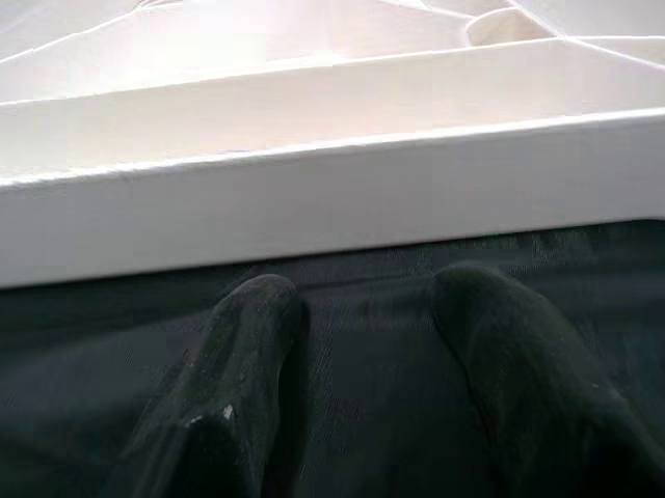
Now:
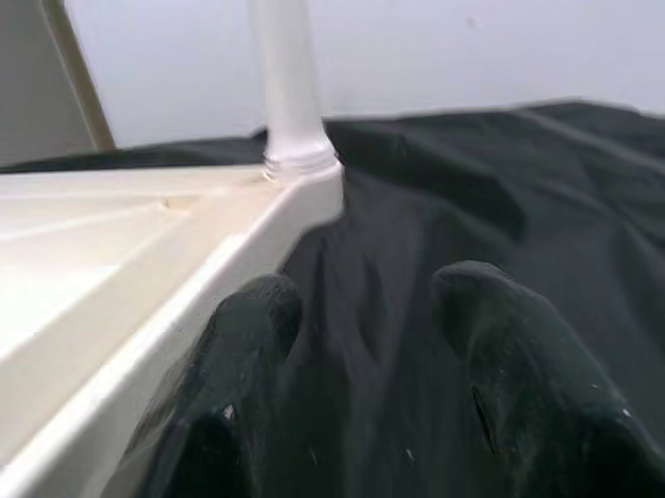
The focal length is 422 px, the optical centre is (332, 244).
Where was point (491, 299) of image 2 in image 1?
on the gripper
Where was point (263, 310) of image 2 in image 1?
on the gripper
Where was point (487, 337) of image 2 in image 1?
on the gripper
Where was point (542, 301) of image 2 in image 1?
on the gripper
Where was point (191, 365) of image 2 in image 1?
on the gripper
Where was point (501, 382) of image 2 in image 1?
on the gripper
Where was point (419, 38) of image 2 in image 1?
out of view
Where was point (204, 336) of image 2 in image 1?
on the gripper
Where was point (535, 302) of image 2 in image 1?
on the gripper
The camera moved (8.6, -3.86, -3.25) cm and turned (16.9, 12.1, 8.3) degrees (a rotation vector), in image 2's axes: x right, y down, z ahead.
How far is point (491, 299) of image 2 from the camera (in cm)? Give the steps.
In image 1: it moves with the camera, so can't triangulate
Depth by eye ≈ 7.8 cm
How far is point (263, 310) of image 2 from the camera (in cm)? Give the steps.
In image 1: it moves with the camera, so can't triangulate
Depth by eye ≈ 7.9 cm
